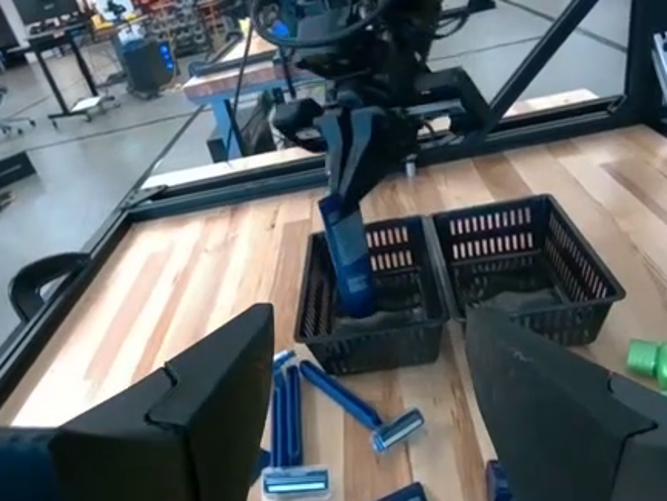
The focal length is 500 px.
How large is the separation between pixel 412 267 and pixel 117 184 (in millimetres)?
3292

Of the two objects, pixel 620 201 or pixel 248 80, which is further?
pixel 248 80

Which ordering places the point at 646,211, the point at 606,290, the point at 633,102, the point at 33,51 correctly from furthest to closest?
the point at 33,51
the point at 633,102
the point at 646,211
the point at 606,290

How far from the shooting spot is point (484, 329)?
9.6cm

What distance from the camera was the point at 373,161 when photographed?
0.382 metres

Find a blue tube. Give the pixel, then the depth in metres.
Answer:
(347, 258), 0.381 metres

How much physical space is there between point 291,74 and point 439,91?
4.477 feet

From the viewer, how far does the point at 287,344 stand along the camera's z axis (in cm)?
43.6

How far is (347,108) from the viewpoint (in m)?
0.393

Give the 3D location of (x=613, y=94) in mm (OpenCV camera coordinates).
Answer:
(383, -213, 681)

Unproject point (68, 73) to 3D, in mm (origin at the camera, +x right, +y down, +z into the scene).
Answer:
(-2723, -1820, 5054)

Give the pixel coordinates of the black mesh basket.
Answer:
(533,255)

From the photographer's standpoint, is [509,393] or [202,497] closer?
[202,497]

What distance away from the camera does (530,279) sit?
0.441 metres

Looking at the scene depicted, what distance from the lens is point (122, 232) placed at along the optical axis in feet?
2.308

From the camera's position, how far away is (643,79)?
24.44 inches

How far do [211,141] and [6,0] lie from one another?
12.183 ft

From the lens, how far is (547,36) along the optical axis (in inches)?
23.93

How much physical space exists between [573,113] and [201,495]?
749 millimetres
